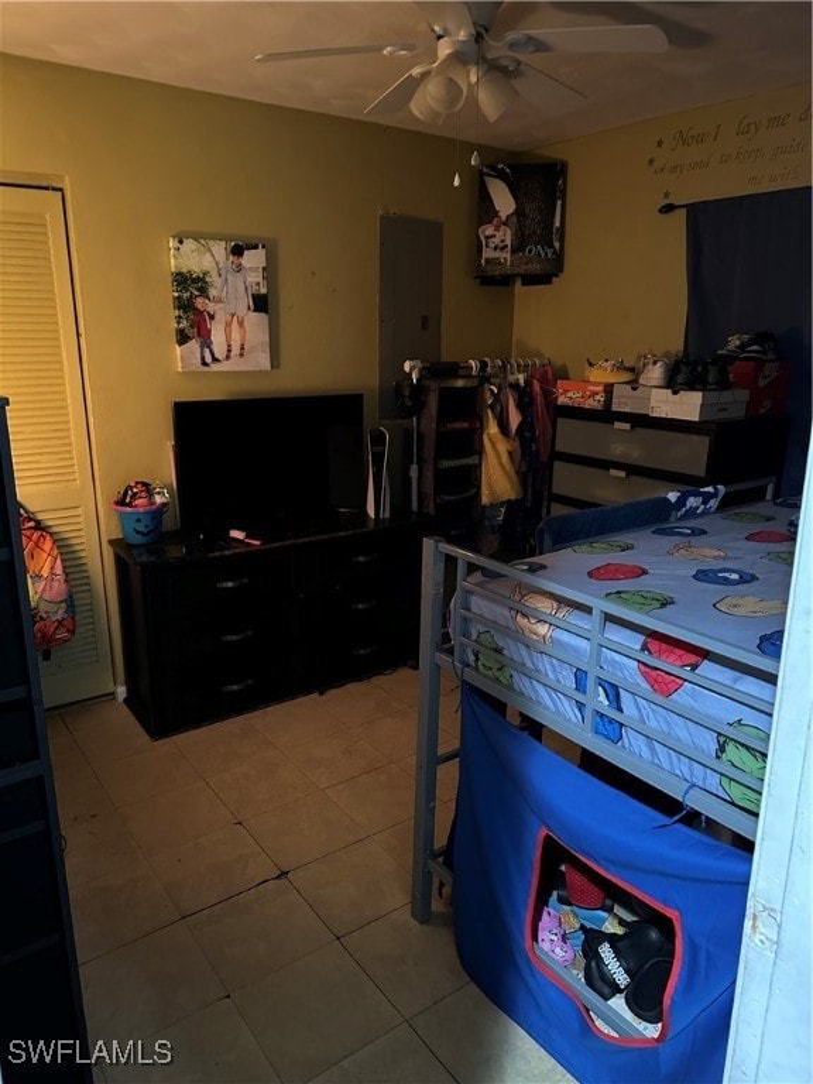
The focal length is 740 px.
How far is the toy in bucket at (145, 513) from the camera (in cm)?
305.1
